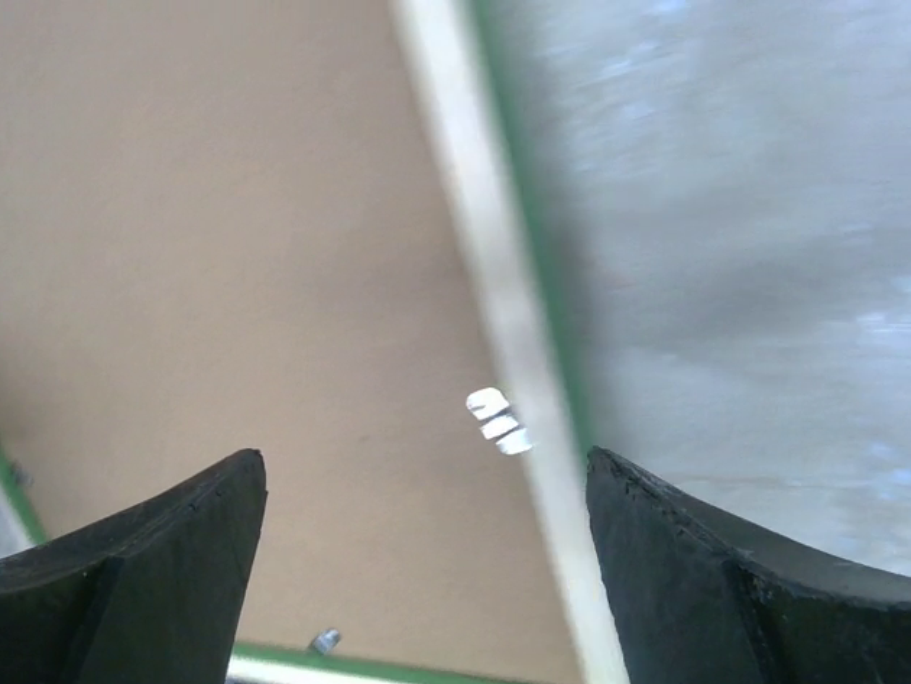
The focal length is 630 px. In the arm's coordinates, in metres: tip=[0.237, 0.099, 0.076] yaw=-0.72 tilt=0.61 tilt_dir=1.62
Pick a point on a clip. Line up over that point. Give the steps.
Clip: pixel (498, 421)
Spot straight below the gripper: (505, 361)
Error right in the picture ≈ -0.001 m
Error up in the picture ≈ -0.023 m
Picture right, in the arm's axes = (cos(yaw), sin(yaw)) = (cos(-0.72), sin(-0.72)) = (0.752, -0.659)
Picture up, in the arm's axes = (-sin(yaw), cos(yaw)) = (0.659, 0.752)
Move = error right × picture right + error up × picture up = -0.001 × (0.752, -0.659) + (-0.023) × (0.659, 0.752) = (-0.016, -0.017) m
Goal = tip + move = (0.237, 0.099) + (-0.016, -0.017) = (0.221, 0.082) m
Length of the move = √((-0.016)² + (-0.017)²) = 0.023 m
Already lined up (within 0.02 m)? 0.023 ≥ 0.02, so no
